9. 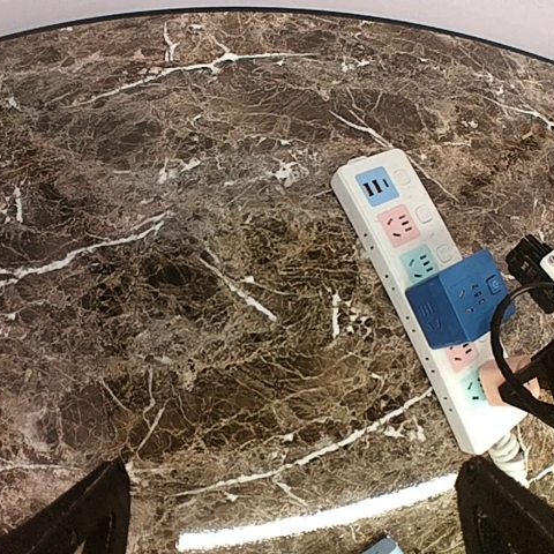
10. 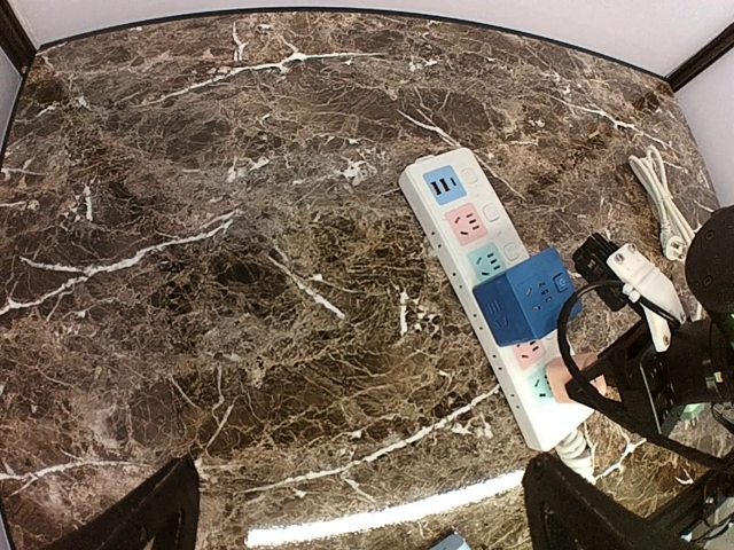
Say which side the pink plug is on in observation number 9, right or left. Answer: right
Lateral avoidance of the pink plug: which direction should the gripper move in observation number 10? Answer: left
